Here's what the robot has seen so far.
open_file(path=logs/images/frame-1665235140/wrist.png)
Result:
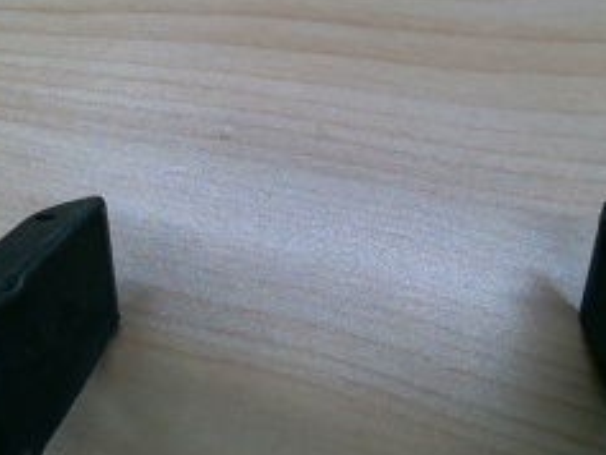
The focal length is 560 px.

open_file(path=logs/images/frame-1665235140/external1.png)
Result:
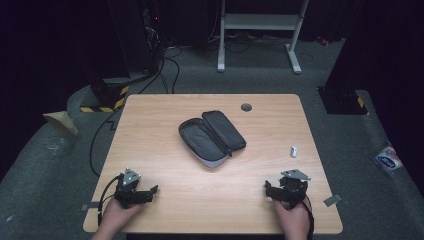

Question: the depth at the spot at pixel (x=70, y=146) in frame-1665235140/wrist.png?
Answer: 0.116m.

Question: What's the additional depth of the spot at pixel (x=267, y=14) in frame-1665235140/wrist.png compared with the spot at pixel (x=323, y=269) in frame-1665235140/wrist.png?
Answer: 0.026m.

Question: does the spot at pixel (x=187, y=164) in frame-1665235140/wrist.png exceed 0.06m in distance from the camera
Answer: Yes.

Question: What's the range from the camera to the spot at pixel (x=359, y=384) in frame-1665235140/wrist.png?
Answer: 0.097m.

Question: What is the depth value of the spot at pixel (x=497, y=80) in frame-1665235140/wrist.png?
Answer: 0.124m.

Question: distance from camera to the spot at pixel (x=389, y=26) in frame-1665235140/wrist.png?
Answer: 0.130m.

